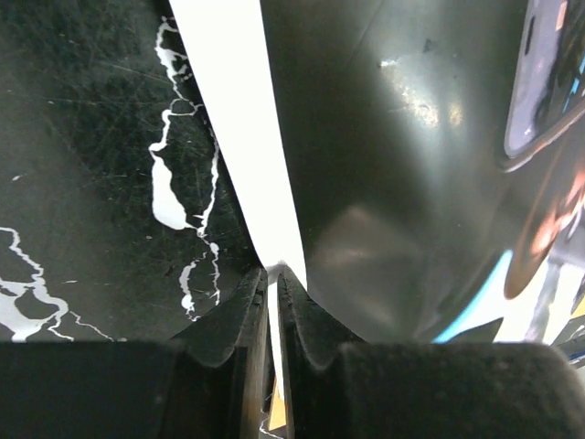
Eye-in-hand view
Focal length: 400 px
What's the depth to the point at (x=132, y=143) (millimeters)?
96

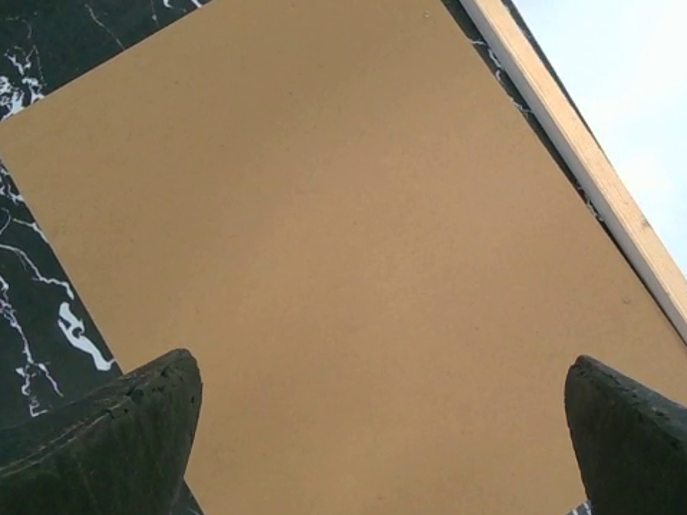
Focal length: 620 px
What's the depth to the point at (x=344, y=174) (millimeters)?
406

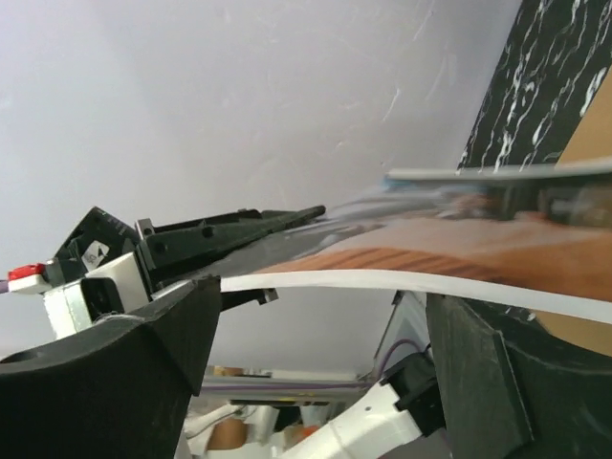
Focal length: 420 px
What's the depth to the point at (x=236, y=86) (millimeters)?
607

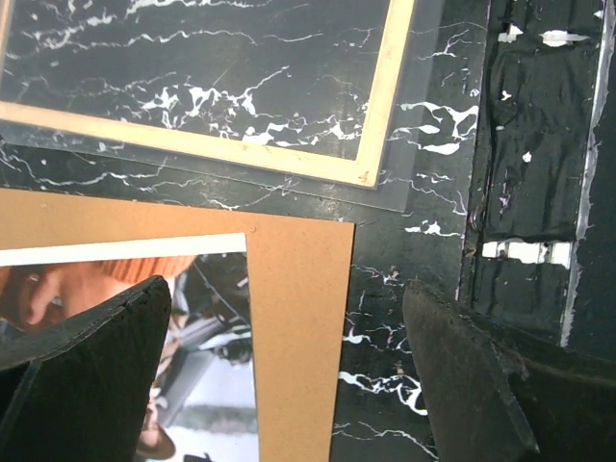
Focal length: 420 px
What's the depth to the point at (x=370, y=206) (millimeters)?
343

